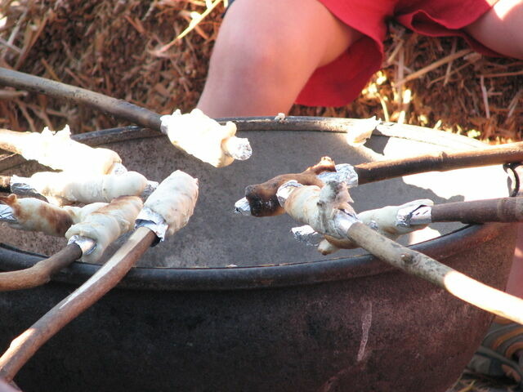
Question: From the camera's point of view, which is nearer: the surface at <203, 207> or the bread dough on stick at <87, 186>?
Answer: the bread dough on stick at <87, 186>

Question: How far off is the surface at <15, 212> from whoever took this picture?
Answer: around 1.2 metres

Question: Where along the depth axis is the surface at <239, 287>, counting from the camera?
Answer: around 1.1 metres

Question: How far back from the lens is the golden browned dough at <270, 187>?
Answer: around 1.2 metres

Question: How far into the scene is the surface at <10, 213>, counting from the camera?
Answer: around 1.2 metres

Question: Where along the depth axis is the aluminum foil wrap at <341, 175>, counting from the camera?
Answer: around 1.3 metres

